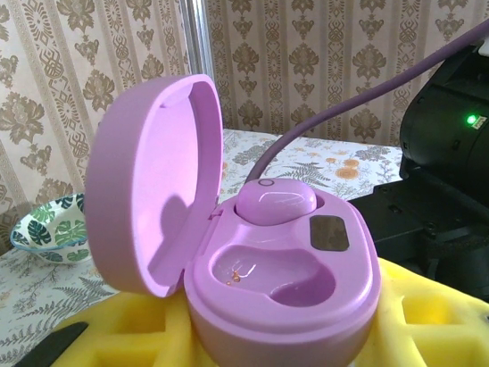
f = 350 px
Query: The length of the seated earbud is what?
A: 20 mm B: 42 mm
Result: A
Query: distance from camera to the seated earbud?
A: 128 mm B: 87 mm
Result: B
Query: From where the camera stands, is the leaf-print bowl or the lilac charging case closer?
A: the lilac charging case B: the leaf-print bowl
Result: A
